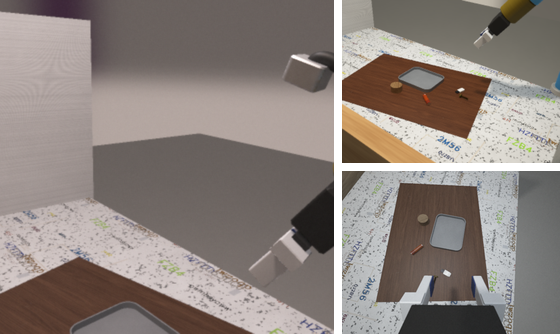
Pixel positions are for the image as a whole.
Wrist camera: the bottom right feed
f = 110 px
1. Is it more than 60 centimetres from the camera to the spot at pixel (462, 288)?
No
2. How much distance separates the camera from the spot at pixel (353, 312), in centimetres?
About 33.3 centimetres
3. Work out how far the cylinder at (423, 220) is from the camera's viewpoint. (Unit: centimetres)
About 42.9 centimetres
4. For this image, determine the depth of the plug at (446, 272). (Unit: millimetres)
About 381 millimetres
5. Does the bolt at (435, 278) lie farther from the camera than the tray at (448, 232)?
No
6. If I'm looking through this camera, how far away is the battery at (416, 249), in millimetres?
About 397 millimetres
